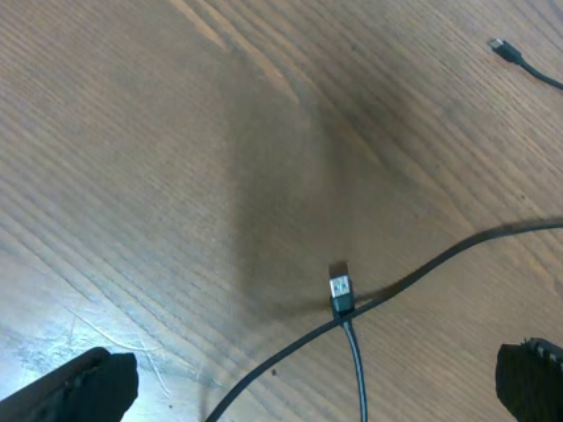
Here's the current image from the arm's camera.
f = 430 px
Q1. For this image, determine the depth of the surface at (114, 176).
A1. 27.2 cm.

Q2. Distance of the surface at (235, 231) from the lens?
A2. 27.9 cm.

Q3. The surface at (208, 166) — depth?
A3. 28.3 cm.

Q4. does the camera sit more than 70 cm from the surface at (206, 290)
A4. Nope.

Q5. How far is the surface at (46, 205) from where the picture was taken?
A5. 26.3 cm.

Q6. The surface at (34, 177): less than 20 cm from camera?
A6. Nope.

